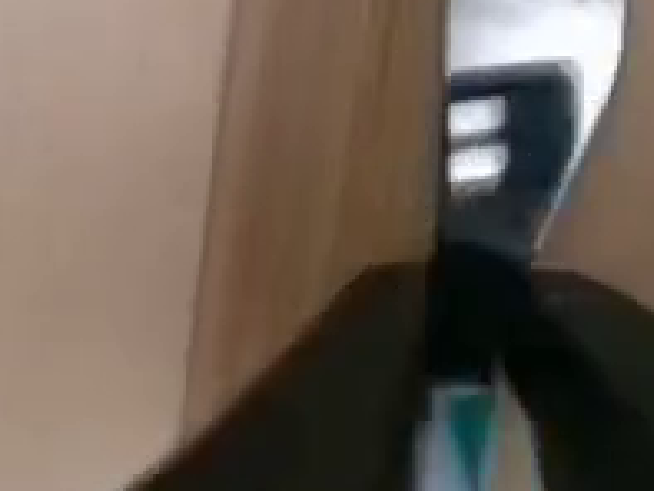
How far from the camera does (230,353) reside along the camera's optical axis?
0.291ft

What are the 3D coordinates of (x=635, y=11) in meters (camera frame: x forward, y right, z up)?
(0.081, 0.024, 0.018)

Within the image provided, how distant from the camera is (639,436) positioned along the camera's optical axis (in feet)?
0.239

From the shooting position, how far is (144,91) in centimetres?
8.3

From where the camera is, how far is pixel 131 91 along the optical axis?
8.3 centimetres

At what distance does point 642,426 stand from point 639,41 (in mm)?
29

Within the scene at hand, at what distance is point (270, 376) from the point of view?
0.081m

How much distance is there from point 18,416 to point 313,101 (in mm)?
35

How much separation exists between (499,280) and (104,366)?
0.033m

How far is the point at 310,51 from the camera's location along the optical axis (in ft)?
0.270

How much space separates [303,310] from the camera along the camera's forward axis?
0.088 m

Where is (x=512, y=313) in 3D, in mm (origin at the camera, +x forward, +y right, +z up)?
(90, 16, -5)

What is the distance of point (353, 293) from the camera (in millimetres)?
93

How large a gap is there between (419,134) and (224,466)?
32mm

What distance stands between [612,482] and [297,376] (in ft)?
0.078

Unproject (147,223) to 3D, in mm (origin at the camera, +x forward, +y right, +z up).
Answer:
(86, -14, 2)

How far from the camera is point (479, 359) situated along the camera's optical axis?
9.0cm

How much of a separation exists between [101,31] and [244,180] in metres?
0.016
